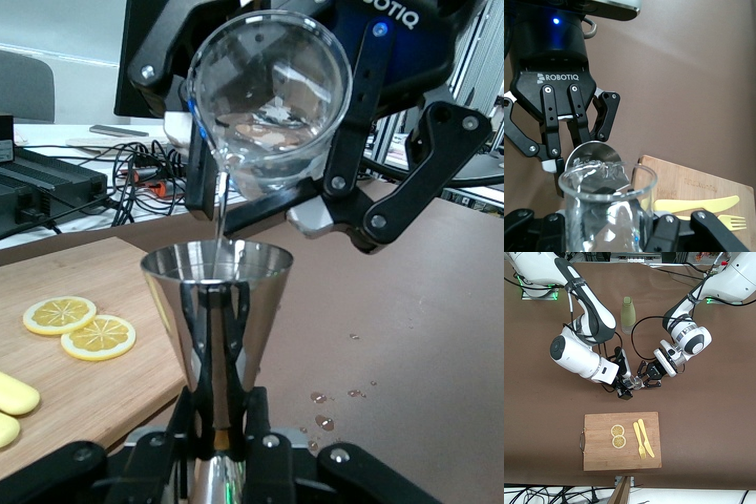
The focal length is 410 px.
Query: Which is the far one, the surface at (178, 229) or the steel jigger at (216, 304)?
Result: The surface at (178, 229).
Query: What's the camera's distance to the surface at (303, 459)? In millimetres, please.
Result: 116 mm, roughly.
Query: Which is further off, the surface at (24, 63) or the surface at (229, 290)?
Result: The more distant is the surface at (24, 63).
